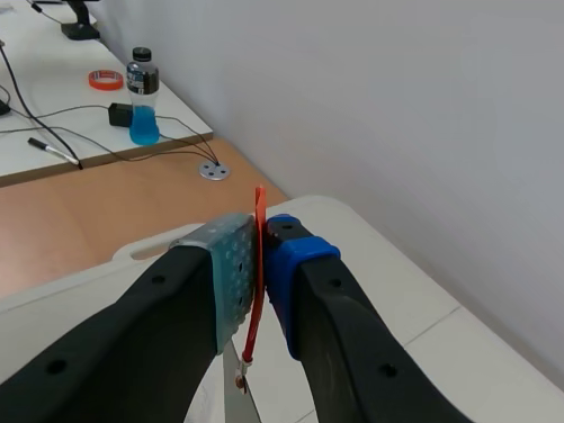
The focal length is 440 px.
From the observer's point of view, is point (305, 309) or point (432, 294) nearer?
point (305, 309)

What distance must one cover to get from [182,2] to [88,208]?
1.933ft

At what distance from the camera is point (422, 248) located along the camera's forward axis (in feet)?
2.525

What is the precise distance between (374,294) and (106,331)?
1.682 ft

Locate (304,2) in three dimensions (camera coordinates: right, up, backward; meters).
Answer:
(0.042, 0.383, -0.810)

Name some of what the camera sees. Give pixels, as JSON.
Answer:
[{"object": "thin orange handle", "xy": [260, 208]}]

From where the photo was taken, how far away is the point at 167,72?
1315mm

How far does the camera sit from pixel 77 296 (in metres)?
0.480

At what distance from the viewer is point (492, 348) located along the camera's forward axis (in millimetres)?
517

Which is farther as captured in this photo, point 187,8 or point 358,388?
point 187,8

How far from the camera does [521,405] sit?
0.465 m

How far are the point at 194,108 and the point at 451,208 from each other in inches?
32.01

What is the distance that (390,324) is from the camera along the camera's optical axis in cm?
52.3

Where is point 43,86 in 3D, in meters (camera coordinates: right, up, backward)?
(-0.634, 0.334, -1.198)

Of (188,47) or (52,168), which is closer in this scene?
(52,168)

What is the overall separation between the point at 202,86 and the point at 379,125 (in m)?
0.596

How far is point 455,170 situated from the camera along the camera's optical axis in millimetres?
675

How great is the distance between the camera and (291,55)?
88.2 cm
